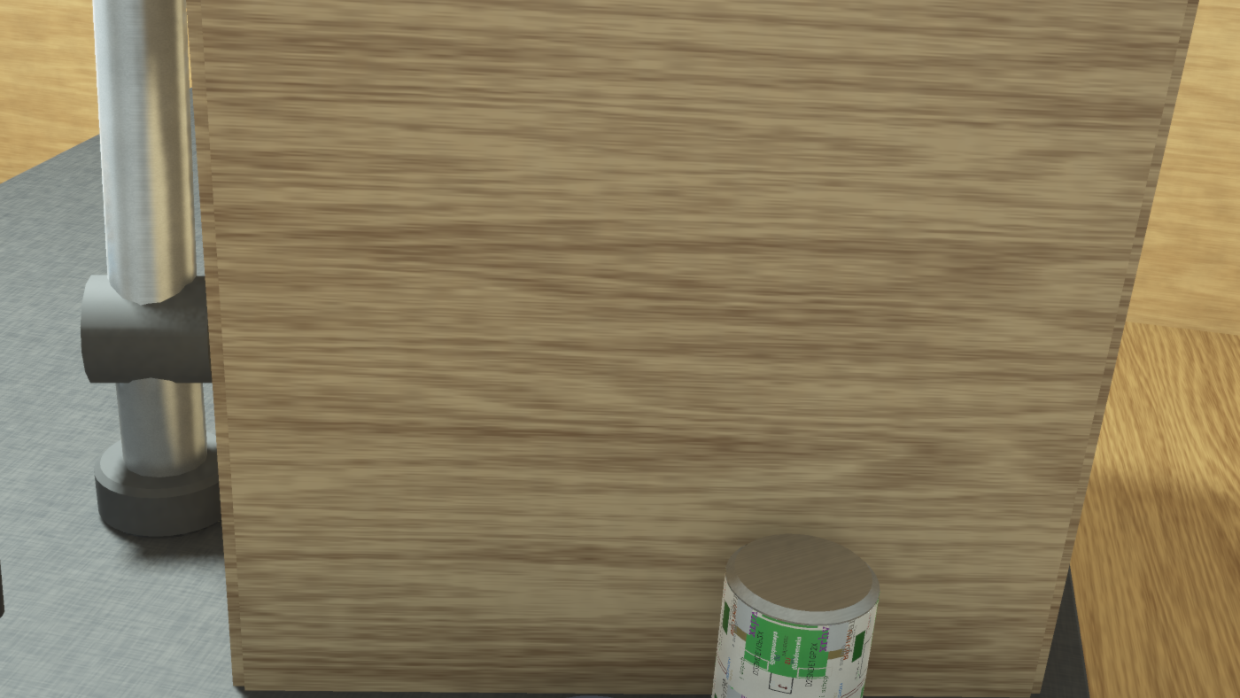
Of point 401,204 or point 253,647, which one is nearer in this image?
point 401,204

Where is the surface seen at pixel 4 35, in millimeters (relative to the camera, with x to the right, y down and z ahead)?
(-1472, -749, 3395)

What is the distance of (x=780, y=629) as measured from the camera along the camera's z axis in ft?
2.141

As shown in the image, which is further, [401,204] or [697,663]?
[697,663]

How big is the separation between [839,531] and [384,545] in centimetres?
23.1

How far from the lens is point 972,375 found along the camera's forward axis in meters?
0.691

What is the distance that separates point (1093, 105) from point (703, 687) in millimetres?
359

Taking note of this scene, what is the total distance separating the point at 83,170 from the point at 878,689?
1061mm

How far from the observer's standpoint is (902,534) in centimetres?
72.8

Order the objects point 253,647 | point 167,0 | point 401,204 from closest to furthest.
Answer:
point 401,204 → point 253,647 → point 167,0

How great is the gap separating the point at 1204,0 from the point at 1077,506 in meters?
2.474

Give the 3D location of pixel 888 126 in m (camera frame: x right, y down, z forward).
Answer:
(0.120, -0.100, 0.635)

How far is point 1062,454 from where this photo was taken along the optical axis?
0.714m

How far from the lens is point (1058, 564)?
2.435ft

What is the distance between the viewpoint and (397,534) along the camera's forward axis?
71.0 centimetres

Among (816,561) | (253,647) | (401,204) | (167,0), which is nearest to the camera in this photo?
(401,204)

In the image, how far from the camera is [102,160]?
816 mm

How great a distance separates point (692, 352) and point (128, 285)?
13.84 inches

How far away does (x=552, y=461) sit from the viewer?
0.698 meters

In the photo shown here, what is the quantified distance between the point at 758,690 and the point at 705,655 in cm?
8.5

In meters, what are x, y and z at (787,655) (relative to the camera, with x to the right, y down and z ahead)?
(0.078, 0.142, 0.657)

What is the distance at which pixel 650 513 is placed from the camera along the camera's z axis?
2.342 ft
